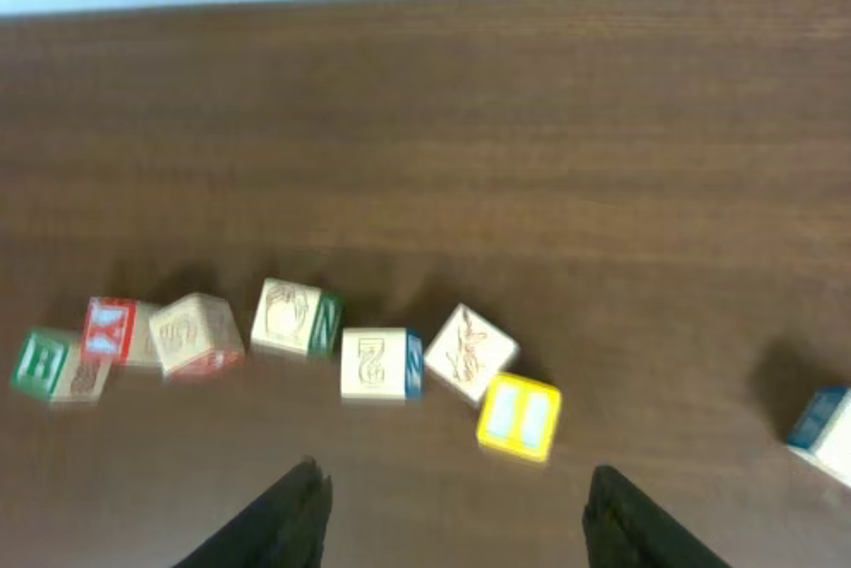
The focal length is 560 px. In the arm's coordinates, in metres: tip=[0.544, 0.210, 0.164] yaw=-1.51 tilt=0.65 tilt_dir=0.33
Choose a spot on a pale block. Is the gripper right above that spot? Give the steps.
Pale block: at (470, 352)
Where the gripper would land: (522, 437)
Offset right in the image ~ -0.022 m
Offset up in the image ~ 0.034 m
Image right, in the arm's axes = (cos(yaw), sin(yaw)) = (cos(-1.51), sin(-1.51)) = (0.061, -0.998)
Image up, in the arm's axes = (-sin(yaw), cos(yaw)) = (0.998, 0.061)
Move = offset right * image right + offset up * image up = -0.022 * (0.061, -0.998) + 0.034 * (0.998, 0.061) = (0.033, 0.024) m
Goal = tip + move = (0.544, 0.210) + (0.033, 0.024) = (0.577, 0.234) m
Distance to move = sqrt(0.033**2 + 0.024**2) = 0.041 m
Lined up (within 0.02 m)? 0.041 >= 0.02, so no
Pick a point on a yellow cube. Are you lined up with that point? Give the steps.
Yellow cube: at (520, 410)
Where the gripper would land: (522, 437)
Offset right in the image ~ 0.000 m
Offset up in the image ~ 0.010 m
Image right, in the arm's axes = (cos(yaw), sin(yaw)) = (cos(-1.51), sin(-1.51)) = (0.061, -0.998)
Image up, in the arm's axes = (-sin(yaw), cos(yaw)) = (0.998, 0.061)
Move = offset right * image right + offset up * image up = 0.000 * (0.061, -0.998) + 0.010 * (0.998, 0.061) = (0.010, 0.001) m
Goal = tip + move = (0.544, 0.210) + (0.010, 0.001) = (0.554, 0.211) m
Distance to move = sqrt(0.010**2 + 0.001**2) = 0.010 m
Lined up (within 0.02 m)? 0.010 < 0.02, so yes
